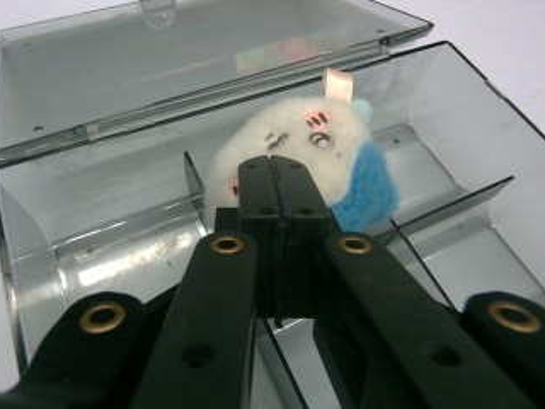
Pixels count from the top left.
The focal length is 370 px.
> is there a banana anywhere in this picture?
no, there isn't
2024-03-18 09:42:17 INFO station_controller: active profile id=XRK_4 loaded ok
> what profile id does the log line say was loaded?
the loaded profile id is XRK_4.
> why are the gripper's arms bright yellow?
they aren't yellow, the gripper's arms are black.
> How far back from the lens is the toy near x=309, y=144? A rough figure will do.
11 cm
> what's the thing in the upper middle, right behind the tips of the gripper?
a fuzzy plush toy
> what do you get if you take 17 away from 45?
45 minus 17 is 28.
